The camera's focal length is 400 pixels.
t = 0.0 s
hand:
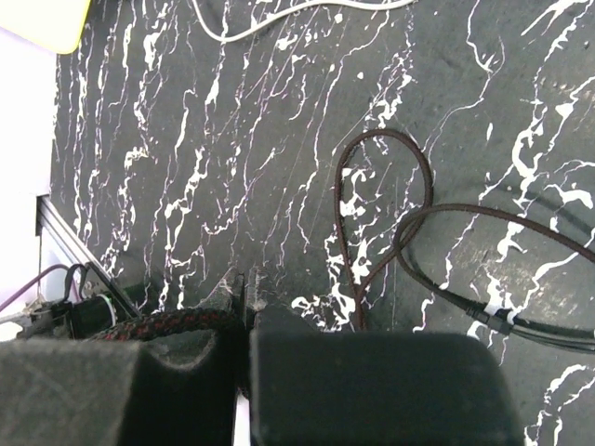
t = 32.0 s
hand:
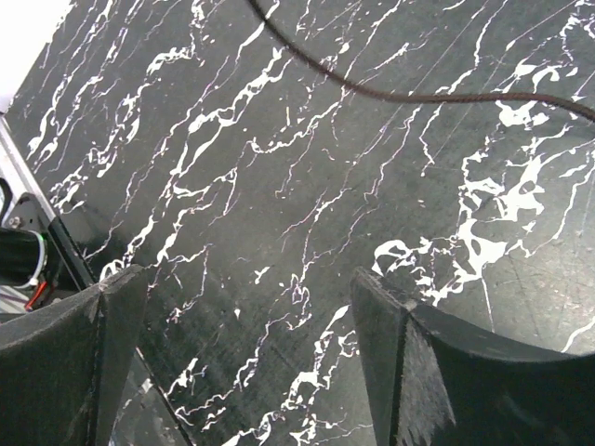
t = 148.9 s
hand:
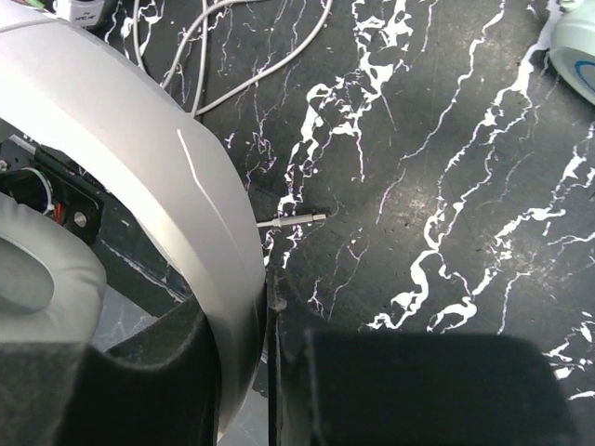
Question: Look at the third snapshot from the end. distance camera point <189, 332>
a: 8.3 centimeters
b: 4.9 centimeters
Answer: a

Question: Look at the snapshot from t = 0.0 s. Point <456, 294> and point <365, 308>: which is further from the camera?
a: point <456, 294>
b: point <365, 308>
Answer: b

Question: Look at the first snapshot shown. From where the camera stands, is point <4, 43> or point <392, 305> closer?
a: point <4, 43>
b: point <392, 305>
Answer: b

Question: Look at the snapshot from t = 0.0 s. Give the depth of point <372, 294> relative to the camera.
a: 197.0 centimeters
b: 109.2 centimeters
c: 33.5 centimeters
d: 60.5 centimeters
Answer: c

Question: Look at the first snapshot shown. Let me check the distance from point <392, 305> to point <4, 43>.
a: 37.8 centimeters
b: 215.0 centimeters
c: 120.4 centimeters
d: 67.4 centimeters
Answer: d

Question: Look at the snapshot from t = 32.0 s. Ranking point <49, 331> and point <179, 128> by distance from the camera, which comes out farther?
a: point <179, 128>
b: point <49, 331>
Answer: a

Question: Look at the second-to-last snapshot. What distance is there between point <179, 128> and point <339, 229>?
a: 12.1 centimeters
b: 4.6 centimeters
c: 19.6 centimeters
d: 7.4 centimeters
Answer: c

